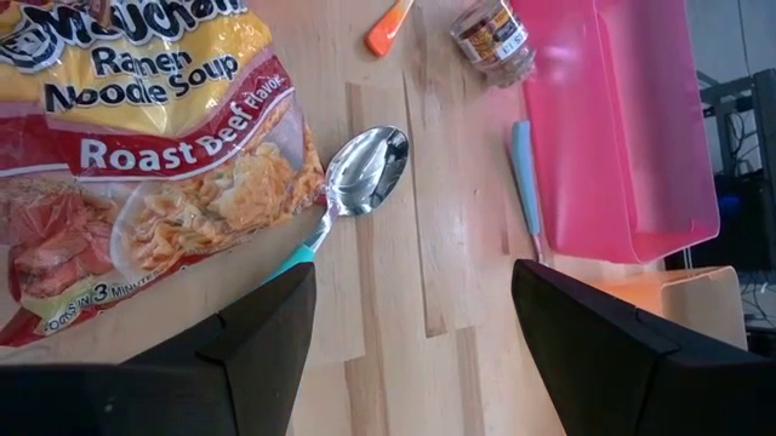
Q1. Quick check: fingertips to the red roast-beef noodle packet at (135,159), along the approach axis, how far, in millimetres?
A1. 31

Q2. What is the remaining forward travel for the fingers to reach the small jar at (491,35), in millimetres?
A2. 189

Q3. The small jar at (491,35) - right of the hand or not?
A3. yep

Q4. Determine whether the gripper is lined up with the teal-handled spoon at (365,176) to a tolerance of 40 mm.
A4. yep

Q5. left or right of the jaws: the red roast-beef noodle packet at (135,159)
A5. left

Q6. What's the approach-axis offset to the teal-handled spoon at (365,176) from the fingertips, in millimetres?
A6. 110

